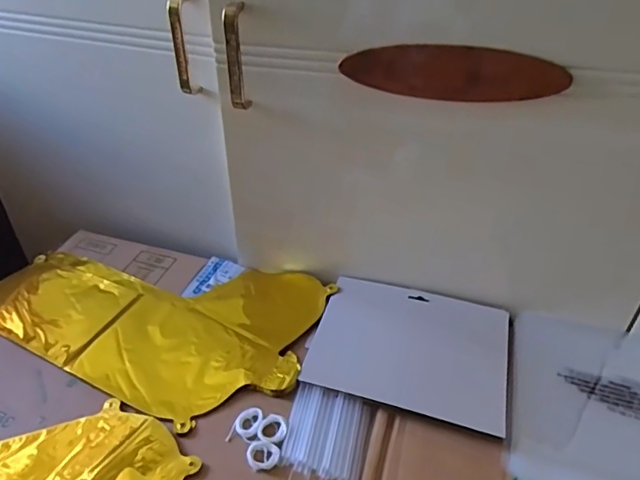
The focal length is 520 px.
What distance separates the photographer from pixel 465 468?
18.55 inches

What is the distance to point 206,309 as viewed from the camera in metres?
0.613

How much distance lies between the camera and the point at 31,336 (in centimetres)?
57.8

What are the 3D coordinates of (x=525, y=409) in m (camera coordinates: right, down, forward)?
(0.194, 0.161, 0.512)

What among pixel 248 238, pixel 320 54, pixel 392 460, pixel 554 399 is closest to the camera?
pixel 392 460

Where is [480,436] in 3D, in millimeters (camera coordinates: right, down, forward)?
(146, 180, 491)

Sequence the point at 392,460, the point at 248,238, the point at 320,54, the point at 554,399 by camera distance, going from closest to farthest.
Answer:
the point at 392,460, the point at 554,399, the point at 320,54, the point at 248,238

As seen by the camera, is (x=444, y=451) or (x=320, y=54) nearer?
(x=444, y=451)

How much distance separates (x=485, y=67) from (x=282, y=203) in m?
0.296

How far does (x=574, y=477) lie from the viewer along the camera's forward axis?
1.545 feet

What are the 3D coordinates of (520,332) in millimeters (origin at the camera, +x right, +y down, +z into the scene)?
(220, 102, 593)

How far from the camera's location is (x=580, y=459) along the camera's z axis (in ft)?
1.585

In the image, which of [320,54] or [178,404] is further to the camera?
[320,54]

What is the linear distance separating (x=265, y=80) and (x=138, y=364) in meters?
0.338

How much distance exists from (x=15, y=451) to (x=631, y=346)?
641mm

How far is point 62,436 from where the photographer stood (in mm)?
470

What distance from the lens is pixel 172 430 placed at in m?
0.482

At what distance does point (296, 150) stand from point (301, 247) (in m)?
0.127

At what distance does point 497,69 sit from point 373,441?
346 millimetres

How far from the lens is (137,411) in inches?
19.62

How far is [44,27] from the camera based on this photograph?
98.1 cm

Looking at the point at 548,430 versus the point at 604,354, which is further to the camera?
the point at 604,354

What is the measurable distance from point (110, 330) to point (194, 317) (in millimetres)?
94
